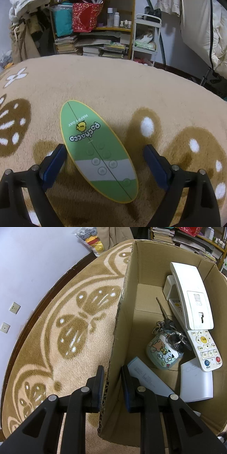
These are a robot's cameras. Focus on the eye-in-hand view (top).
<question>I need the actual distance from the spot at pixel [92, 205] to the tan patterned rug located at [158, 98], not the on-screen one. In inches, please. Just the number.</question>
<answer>7</answer>
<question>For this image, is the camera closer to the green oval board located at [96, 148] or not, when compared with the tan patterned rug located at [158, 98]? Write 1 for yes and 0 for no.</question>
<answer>1</answer>
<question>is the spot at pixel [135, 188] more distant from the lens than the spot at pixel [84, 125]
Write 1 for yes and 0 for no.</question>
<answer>0</answer>
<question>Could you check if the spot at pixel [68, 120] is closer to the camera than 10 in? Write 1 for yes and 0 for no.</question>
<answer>1</answer>
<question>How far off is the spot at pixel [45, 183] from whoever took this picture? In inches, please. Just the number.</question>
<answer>2</answer>
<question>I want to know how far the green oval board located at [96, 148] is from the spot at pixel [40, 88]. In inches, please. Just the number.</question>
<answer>6</answer>
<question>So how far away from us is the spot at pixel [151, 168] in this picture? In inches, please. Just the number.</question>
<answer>4</answer>
